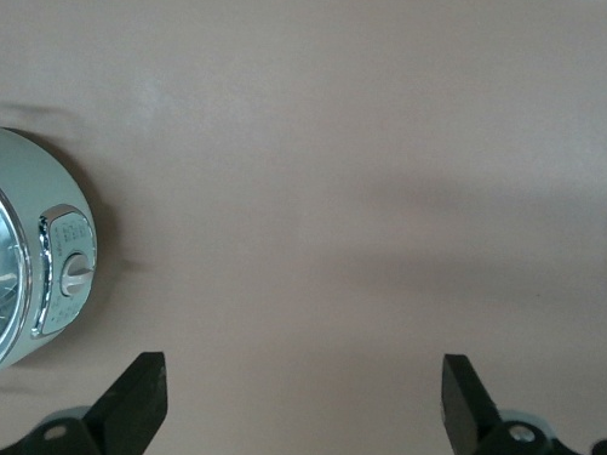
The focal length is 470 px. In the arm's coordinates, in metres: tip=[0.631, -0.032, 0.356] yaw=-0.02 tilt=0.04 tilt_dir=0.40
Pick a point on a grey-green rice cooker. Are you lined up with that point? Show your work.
Grey-green rice cooker: pixel (18, 229)
Spot straight below the gripper: (313, 234)
Offset right in the image ≈ -0.241 m
Offset up in the image ≈ 0.027 m
Image right, in the arm's axes = (cos(yaw), sin(yaw)) = (cos(-0.02), sin(-0.02)) = (1.000, -0.020)
Image up, in the arm's axes = (-sin(yaw), cos(yaw)) = (0.020, 1.000)
Move = offset right × image right + offset up × image up = -0.241 × (1.000, -0.020) + 0.027 × (0.020, 1.000) = (-0.240, 0.032) m
New position = tip + move = (0.631, -0.032) + (-0.240, 0.032) = (0.391, 0.000) m
Distance to move = √((-0.240)² + 0.032²) = 0.242 m
Lined up (within 0.02 m)? 0.242 ≥ 0.02, so no
